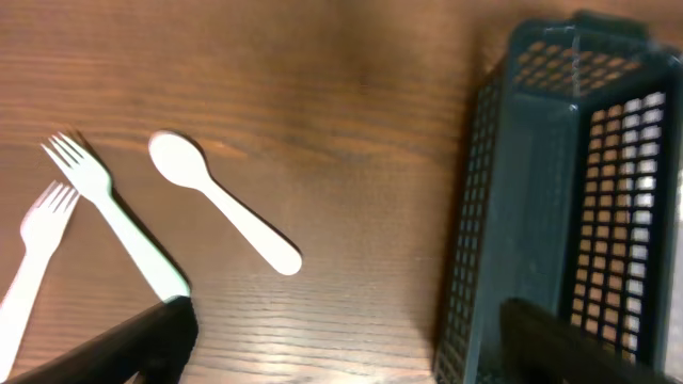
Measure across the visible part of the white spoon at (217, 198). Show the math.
True size ≈ 16.1 cm
Endpoints: (153, 134), (291, 273)
Apparent size = √((291 − 153)² + (273 − 134)²) = 196 px
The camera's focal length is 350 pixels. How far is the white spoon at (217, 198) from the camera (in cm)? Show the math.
Distance = focal length × true size / apparent size = 350 × 16.1 / 196 = 28.8 cm
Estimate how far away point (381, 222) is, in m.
0.297
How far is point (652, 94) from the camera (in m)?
0.247
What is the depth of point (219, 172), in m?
0.288
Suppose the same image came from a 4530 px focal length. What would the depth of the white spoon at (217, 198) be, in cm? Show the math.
Distance = focal length × true size / apparent size = 4530 × 16.1 / 196 = 372.1 cm
